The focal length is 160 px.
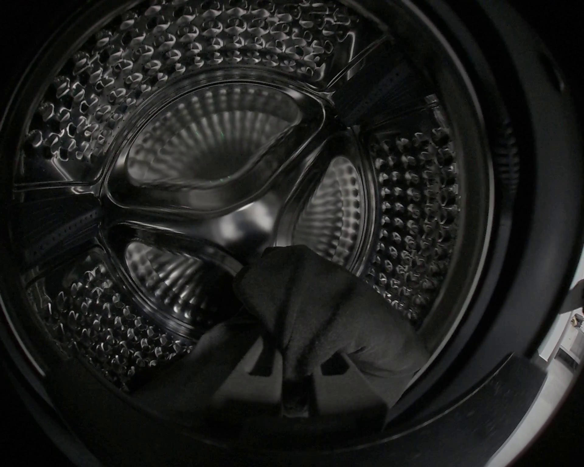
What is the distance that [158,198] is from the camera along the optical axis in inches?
7.11

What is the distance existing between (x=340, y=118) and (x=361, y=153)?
0.075 m

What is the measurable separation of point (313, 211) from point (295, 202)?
1.64 inches

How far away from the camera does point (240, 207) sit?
0.661ft

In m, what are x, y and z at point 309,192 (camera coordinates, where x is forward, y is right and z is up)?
(0.238, 0.027, 0.062)

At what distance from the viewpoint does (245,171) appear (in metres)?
0.196

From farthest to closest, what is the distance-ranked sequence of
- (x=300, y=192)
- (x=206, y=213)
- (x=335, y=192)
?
1. (x=335, y=192)
2. (x=300, y=192)
3. (x=206, y=213)

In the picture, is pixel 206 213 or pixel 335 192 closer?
pixel 206 213

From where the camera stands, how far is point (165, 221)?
7.08 inches

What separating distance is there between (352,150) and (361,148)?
18 mm

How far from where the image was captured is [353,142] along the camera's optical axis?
0.832 feet

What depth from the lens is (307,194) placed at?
236 millimetres

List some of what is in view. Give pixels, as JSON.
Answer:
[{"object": "steel drum", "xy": [212, 140]}, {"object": "dark garment", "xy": [317, 305]}]

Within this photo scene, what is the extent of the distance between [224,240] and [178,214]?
7.3cm

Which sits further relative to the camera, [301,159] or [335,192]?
[335,192]

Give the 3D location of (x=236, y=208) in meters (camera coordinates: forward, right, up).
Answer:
(0.200, -0.072, 0.032)

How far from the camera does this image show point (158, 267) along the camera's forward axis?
0.662 ft

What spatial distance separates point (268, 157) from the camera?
206 millimetres
